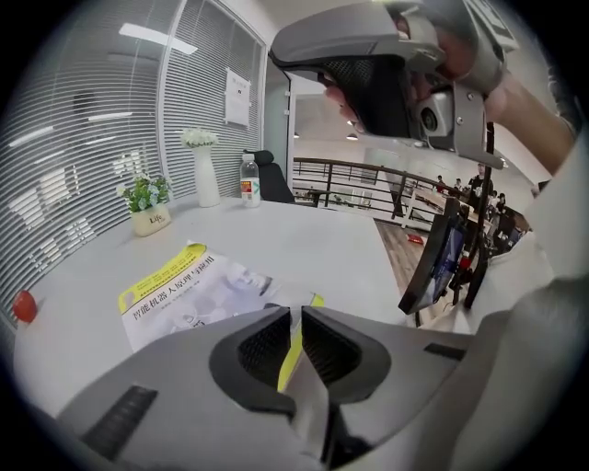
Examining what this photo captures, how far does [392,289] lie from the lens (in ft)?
0.608

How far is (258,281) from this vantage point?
7.35 inches

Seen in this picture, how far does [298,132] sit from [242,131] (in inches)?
120.45

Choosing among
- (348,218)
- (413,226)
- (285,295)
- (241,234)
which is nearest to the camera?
(285,295)

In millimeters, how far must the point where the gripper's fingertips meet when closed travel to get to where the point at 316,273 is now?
111

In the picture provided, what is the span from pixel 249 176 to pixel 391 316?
526 millimetres

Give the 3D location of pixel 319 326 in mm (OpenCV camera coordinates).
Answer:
(15, 57, 78)

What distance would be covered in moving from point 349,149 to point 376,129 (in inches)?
161.49

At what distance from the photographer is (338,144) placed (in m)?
3.283

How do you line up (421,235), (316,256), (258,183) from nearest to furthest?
1. (316,256)
2. (258,183)
3. (421,235)

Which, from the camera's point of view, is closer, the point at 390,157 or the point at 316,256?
the point at 316,256

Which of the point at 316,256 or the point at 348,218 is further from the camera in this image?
the point at 348,218

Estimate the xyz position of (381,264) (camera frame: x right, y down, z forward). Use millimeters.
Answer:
(161, 54, 237)

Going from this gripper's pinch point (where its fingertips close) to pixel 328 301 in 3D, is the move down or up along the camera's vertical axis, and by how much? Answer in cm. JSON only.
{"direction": "down", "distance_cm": 3.4}

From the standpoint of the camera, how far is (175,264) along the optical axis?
197 mm

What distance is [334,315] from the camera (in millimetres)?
87

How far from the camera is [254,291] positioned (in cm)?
17.1

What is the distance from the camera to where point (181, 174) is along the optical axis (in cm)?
67.5

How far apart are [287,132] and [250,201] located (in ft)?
7.679

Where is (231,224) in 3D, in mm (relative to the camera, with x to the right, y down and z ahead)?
(-183, -32, 368)

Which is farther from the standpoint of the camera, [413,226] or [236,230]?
[413,226]

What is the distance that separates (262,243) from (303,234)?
3.90 inches

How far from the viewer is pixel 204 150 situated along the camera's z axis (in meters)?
0.418

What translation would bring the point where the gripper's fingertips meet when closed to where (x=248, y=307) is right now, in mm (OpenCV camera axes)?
(-66, 32, 40)

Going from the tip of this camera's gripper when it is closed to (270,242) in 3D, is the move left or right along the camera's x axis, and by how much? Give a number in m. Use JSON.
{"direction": "left", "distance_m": 0.065}

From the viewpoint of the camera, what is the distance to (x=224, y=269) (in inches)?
7.86

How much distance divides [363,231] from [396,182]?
279.6 cm
